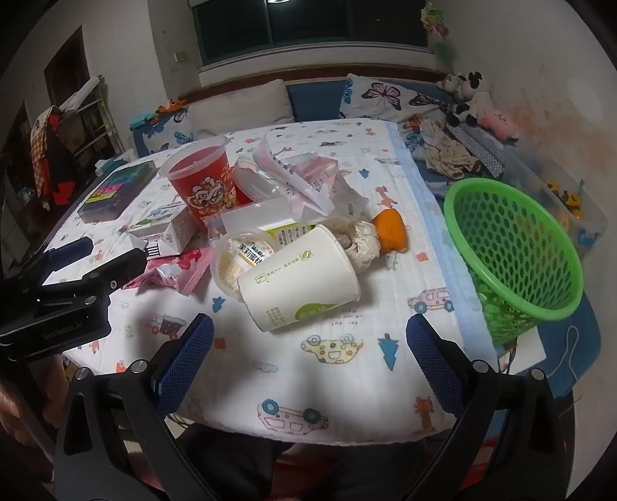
### Work out how far the point at <358, 150> is from the camera's viewpoint.
17.3 inches

### dist the white paper cup at <300, 281> to the orange peel at <390, 230>?
4.8 inches

### Can you tell me which is farther away, the orange peel at <390, 230> or the white paper cup at <300, 281>?
the orange peel

### How far off is the point at <358, 150> from the point at <406, 264>?
11.6 inches

### From the camera, how far is the point at <238, 96>?
41.9 inches

### Is the point at <248, 217> or the point at <217, 316> the nearer one?
the point at <217, 316>

